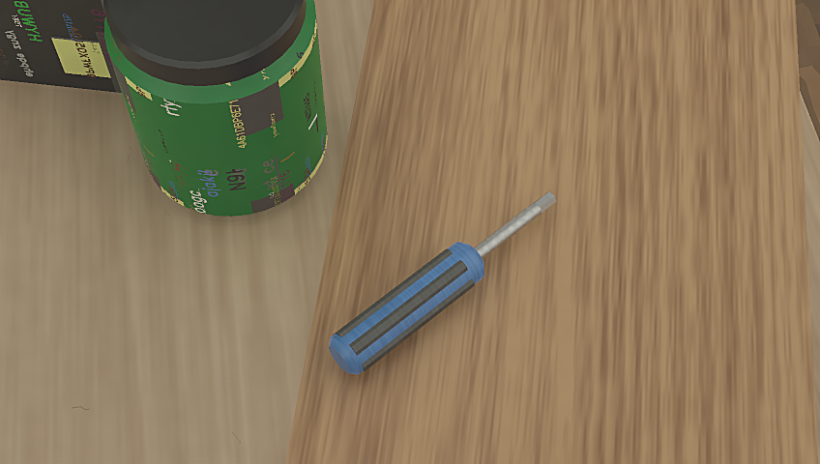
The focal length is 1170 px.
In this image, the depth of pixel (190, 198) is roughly 54.4 centimeters.
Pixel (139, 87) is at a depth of 48.0 centimeters.
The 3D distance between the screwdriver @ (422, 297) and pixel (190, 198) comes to 12.0 centimeters.
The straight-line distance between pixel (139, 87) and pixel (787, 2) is 35.1 centimeters.
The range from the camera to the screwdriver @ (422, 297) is 51.1 centimeters.
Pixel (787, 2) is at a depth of 62.7 centimeters.
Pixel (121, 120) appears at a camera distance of 58.6 centimeters.
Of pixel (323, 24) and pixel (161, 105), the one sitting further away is pixel (323, 24).
